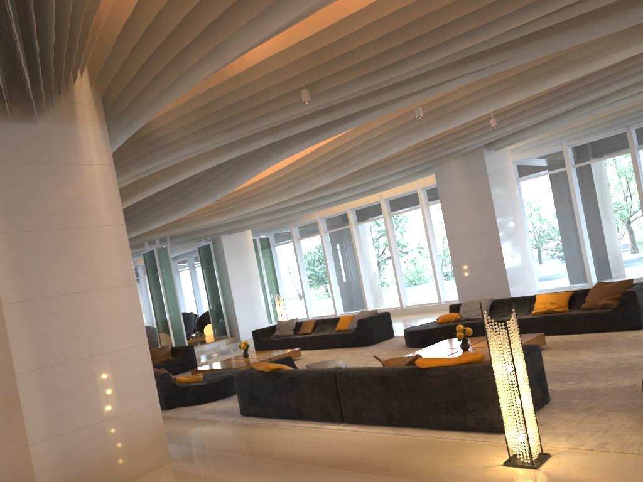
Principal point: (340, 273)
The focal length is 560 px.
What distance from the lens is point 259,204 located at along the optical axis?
13608 mm

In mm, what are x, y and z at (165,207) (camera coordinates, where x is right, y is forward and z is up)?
(-3910, 12419, 1466)

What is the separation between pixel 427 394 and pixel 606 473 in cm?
176

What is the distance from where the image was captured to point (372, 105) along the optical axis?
22.1 ft

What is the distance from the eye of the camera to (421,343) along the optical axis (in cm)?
984

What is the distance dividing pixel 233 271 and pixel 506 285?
9673 mm

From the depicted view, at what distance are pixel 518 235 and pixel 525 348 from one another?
7540mm

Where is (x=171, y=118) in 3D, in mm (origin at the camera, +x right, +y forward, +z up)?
(-2089, 6881, 1914)

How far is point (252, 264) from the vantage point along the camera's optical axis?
18.9 metres

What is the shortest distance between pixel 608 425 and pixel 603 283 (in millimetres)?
4904

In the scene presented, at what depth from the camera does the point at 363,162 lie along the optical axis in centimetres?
1067

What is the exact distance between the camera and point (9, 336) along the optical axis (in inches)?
191

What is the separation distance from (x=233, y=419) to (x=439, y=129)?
5.45 m

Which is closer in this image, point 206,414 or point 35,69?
point 35,69

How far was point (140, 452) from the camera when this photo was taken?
18.2ft

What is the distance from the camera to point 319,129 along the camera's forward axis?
795 cm

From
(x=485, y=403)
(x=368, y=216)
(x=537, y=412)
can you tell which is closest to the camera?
(x=485, y=403)

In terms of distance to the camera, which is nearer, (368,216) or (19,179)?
(19,179)

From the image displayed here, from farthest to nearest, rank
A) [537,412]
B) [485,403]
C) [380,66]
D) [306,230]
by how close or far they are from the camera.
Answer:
[306,230] → [380,66] → [537,412] → [485,403]

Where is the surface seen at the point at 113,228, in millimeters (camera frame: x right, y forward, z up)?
(-2303, 5653, 451)

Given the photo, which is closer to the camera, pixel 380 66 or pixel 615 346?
pixel 380 66

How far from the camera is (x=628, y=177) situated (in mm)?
12180

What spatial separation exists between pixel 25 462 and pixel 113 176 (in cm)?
283
